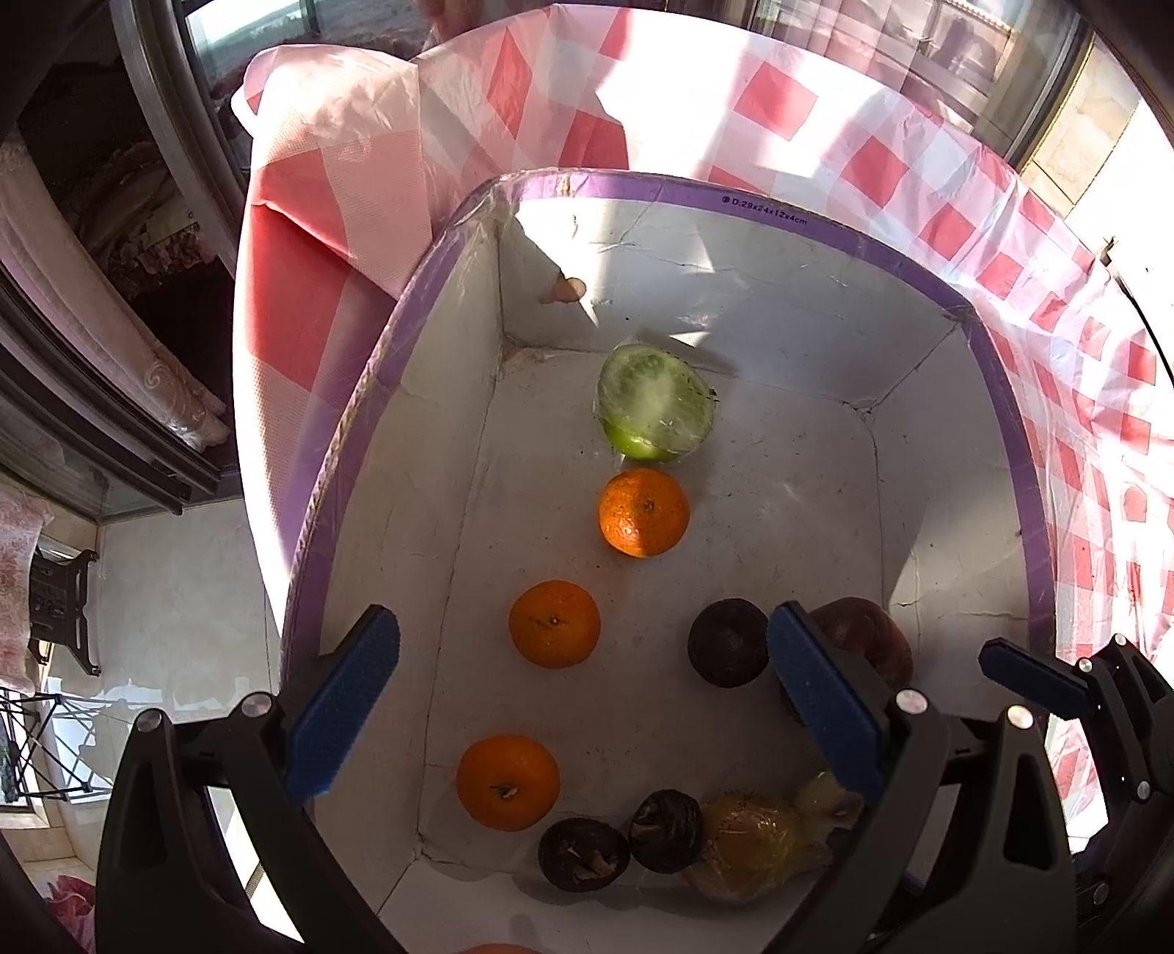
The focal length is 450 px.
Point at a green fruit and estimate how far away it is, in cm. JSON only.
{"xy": [654, 405], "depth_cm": 21.1}
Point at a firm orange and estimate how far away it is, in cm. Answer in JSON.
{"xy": [642, 505], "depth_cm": 19.4}
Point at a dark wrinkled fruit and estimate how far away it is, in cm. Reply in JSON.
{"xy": [666, 833], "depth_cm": 14.9}
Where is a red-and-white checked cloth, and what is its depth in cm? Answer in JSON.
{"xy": [368, 147], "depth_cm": 9.0}
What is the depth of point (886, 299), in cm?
17.7
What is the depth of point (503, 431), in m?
0.238
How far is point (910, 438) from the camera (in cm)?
21.2
